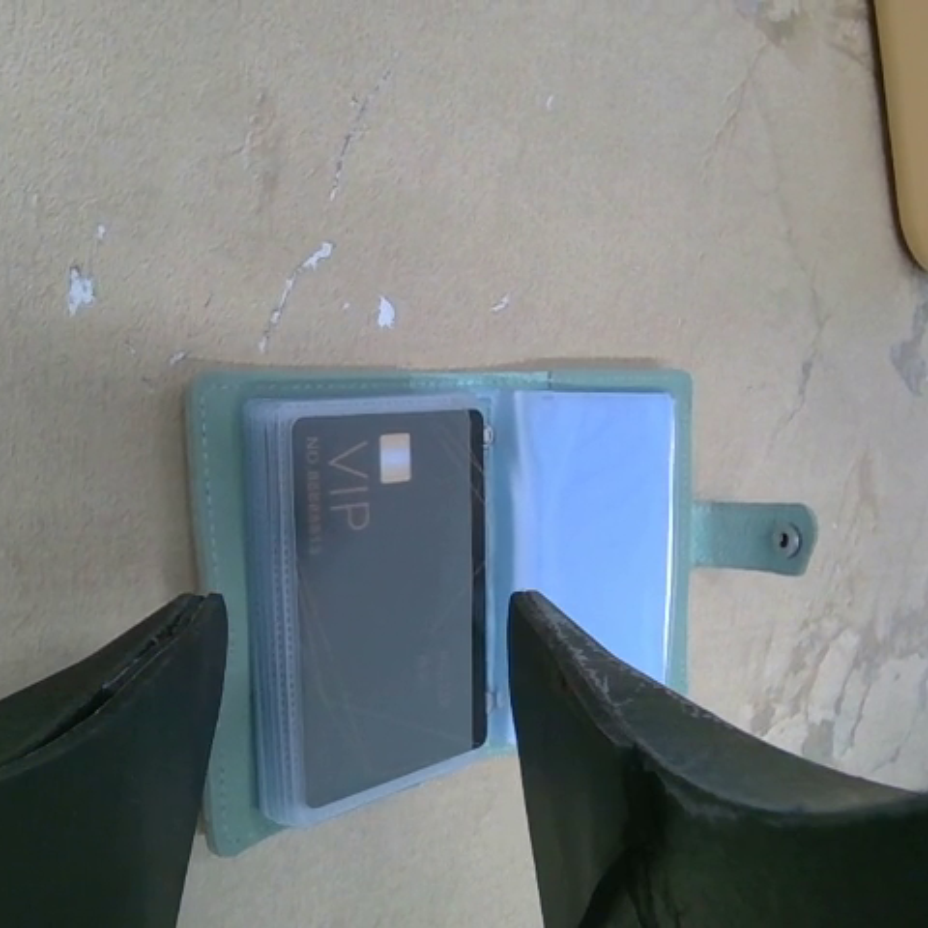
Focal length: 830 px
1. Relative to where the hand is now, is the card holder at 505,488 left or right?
right
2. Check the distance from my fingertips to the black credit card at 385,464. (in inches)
1.9
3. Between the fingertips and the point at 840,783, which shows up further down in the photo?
the point at 840,783
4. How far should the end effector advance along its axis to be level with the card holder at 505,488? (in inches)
2.3
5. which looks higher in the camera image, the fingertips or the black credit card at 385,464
the black credit card at 385,464
